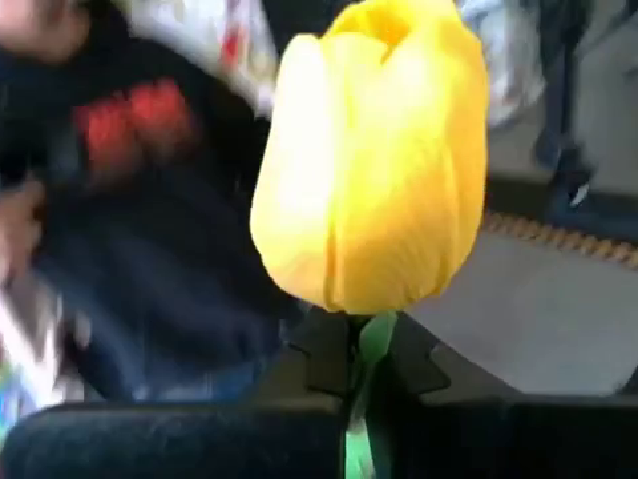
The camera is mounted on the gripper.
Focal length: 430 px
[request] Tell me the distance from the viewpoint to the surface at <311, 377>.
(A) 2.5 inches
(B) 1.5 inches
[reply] A
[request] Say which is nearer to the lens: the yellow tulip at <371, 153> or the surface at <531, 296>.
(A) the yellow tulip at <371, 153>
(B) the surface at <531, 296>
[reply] A
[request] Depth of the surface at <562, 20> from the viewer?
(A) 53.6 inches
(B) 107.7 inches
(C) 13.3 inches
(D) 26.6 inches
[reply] D
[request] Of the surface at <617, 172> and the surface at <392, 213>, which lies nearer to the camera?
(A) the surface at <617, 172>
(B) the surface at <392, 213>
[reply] B
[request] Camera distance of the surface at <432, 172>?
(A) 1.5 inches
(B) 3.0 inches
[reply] B
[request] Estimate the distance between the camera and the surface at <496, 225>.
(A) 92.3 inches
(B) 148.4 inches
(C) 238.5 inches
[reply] A
